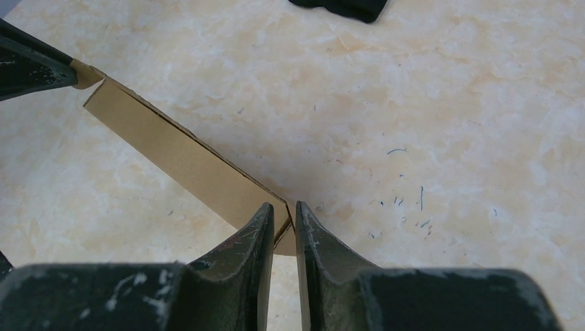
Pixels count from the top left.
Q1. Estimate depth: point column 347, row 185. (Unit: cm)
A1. Approx. 31.3 centimetres

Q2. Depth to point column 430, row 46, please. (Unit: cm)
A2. Approx. 34.7 centimetres

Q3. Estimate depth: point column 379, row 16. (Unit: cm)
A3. Approx. 37.4 centimetres

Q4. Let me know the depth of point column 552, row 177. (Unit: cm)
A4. Approx. 27.9 centimetres

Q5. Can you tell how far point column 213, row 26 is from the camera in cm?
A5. Approx. 42.0 centimetres

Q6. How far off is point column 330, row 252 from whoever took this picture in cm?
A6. Approx. 8.6 centimetres

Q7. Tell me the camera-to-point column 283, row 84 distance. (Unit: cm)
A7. Approx. 36.7 centimetres

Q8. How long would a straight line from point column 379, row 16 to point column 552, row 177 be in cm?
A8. Approx. 26.0 centimetres

